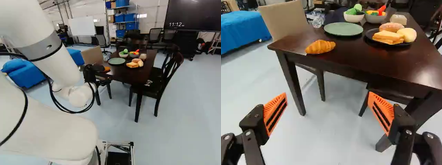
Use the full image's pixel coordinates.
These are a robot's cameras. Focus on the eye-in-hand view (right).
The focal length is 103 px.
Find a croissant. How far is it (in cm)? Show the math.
Position in the image: (320, 47)
Edges: (306, 47), (334, 47)
Size in pixels = 334 - 306 = 28 px
Actual size: about 12.6 cm
Depth = focal length * actual size / size in pixels = 103 * 12.6 / 28 = 46.4 cm
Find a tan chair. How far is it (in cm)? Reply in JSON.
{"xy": [282, 19], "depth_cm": 94.0}
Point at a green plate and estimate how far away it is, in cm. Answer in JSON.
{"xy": [343, 28], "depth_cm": 70.6}
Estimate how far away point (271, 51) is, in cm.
183.9
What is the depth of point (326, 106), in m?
1.02
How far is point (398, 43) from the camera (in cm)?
49.6
